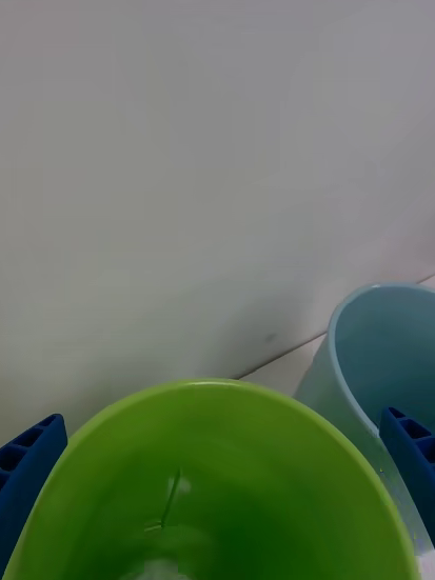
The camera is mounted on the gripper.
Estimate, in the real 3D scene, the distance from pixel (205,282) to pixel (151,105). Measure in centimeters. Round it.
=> It's about 15 cm.
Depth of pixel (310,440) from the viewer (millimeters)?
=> Looks like 221 mm.
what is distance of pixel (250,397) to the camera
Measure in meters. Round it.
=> About 0.22 m.
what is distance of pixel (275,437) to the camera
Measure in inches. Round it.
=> It's about 9 in away.
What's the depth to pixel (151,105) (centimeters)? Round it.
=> Close to 21 cm.
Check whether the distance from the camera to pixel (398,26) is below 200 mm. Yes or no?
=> no
